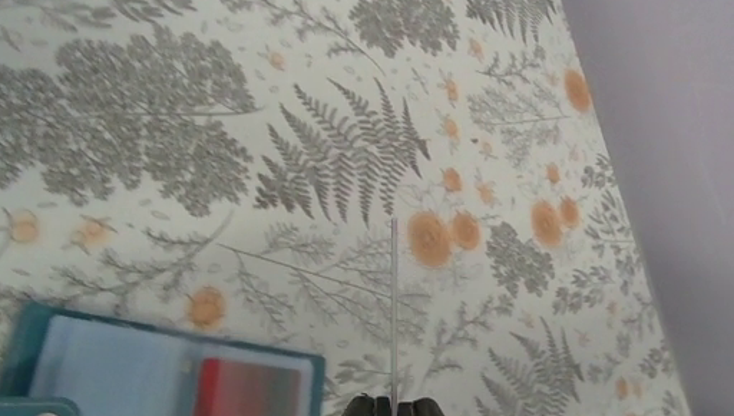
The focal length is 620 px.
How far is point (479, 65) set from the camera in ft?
1.74

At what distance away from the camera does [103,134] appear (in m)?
0.31

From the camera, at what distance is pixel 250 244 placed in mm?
348

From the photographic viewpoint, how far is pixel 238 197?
35.0cm

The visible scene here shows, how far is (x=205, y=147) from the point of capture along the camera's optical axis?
0.34m

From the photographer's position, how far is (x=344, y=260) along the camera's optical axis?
1.270 feet

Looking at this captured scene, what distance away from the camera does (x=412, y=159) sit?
0.45 m

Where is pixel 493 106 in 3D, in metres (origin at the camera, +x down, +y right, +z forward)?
(-0.086, 0.109, 0.527)

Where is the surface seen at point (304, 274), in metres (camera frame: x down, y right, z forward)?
(0.039, -0.036, 0.365)

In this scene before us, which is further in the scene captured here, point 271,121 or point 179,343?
point 271,121

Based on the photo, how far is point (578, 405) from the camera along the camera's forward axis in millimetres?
499

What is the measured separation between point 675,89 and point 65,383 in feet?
2.06

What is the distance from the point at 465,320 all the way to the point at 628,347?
222 millimetres

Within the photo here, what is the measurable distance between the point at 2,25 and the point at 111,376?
0.562 feet

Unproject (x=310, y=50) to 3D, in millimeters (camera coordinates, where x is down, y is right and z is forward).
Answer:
(-104, -37, 412)

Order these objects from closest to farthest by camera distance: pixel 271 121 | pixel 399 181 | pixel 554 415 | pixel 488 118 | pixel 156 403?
pixel 156 403, pixel 271 121, pixel 399 181, pixel 554 415, pixel 488 118

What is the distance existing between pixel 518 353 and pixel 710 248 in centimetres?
30.9

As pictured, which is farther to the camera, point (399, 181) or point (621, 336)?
point (621, 336)

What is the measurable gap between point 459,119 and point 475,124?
0.02 metres

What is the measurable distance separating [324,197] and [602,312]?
0.31 m

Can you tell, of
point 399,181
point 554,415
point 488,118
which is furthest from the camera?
point 488,118

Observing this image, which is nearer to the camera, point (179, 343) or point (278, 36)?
point (179, 343)

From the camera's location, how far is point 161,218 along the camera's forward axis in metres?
0.32
